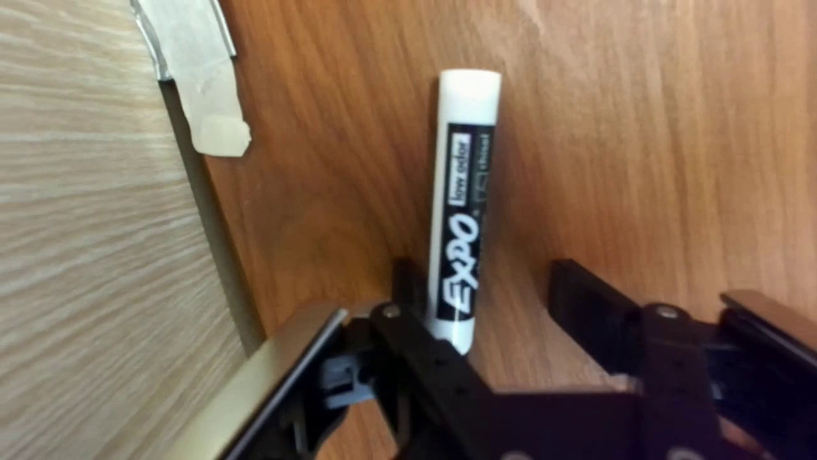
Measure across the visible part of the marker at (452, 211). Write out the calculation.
Actual span ≈ 1.7 cm
Opposite edges: (431, 210), (484, 213)
Span in the image = √((484 − 431)² + (213 − 210)²) = 53 px
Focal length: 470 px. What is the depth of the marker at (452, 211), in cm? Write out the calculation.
Distance = focal length × actual span ÷ span in the image = 470 × 1.7 ÷ 53 = 15.1 cm
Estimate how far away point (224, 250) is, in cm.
18.0
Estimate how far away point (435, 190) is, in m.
0.15
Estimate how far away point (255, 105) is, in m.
0.17
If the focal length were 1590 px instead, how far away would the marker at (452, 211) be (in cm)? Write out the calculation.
Distance = focal length × actual span ÷ span in the image = 1590 × 1.7 ÷ 53 = 51.0 cm
